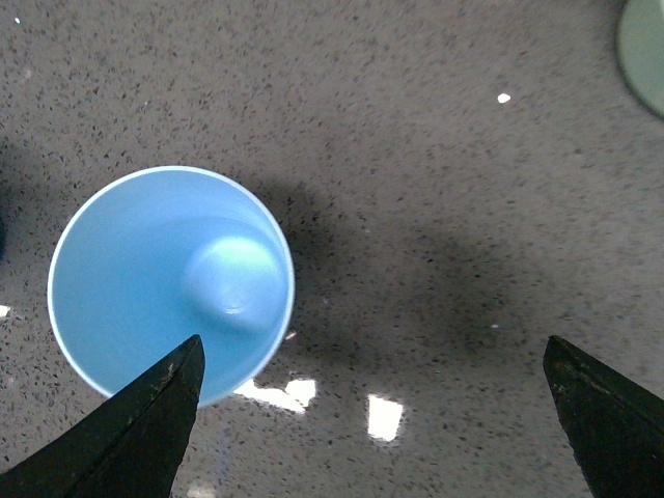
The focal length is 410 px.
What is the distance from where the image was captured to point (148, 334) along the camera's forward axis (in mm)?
164

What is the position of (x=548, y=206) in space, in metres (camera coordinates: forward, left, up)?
(0.214, -0.113, 0.025)

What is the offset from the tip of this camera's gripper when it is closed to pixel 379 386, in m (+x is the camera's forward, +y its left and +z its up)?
(0.103, -0.015, -0.043)

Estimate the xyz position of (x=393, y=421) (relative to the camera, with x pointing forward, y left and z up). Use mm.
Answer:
(202, -30, -82)

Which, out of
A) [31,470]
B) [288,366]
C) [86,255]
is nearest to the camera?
[31,470]

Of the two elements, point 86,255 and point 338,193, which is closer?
point 86,255

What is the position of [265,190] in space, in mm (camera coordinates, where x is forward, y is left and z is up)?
(214, 35, 33)

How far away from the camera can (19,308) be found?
0.206 metres

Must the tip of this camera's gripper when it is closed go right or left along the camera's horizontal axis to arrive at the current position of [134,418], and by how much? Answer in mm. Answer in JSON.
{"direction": "left", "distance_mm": 43}

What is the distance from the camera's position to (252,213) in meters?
0.143

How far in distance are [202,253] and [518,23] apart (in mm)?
212

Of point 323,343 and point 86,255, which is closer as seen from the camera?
point 86,255

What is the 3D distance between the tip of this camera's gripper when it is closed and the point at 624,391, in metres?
0.053

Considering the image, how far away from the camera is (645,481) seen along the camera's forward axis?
71 mm

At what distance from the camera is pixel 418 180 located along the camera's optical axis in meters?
0.216

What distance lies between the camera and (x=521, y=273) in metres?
0.210

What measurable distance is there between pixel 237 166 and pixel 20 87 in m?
0.126

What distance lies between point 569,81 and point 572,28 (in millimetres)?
31

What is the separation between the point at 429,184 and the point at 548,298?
84 mm

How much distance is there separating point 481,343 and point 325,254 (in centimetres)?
9.0

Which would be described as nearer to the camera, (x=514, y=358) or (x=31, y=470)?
(x=31, y=470)

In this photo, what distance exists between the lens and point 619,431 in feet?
0.249

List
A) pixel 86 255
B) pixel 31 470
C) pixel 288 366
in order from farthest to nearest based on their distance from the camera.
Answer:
pixel 288 366
pixel 86 255
pixel 31 470

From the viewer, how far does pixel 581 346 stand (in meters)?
0.206

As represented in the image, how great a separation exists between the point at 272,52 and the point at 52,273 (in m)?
0.161

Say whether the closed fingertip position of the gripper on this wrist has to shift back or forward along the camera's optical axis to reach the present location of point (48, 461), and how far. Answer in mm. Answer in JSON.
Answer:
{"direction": "back", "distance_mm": 37}

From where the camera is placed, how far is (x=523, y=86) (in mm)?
222
